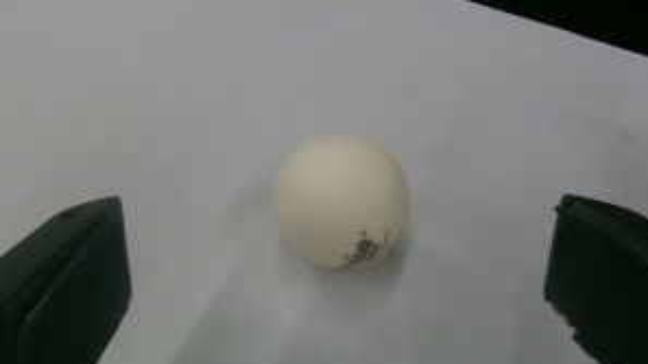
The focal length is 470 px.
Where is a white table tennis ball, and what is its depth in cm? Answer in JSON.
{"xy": [341, 184], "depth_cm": 12.4}
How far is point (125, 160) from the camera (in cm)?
17.2
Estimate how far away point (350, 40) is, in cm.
24.3
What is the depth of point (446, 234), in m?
0.164
